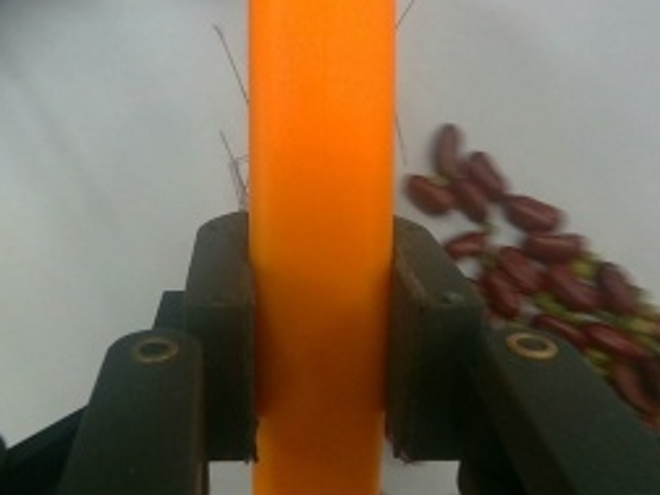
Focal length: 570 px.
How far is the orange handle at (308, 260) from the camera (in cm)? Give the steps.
Physical span ~ 1.8 cm
Edges: (252, 260), (388, 260)
Apparent span = 388 - 252 = 136 px
Depth = focal length * physical span / apparent span = 570 * 1.8 / 136 = 7.5 cm
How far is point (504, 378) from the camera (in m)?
0.064
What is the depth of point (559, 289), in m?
0.157
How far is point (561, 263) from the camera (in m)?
0.157
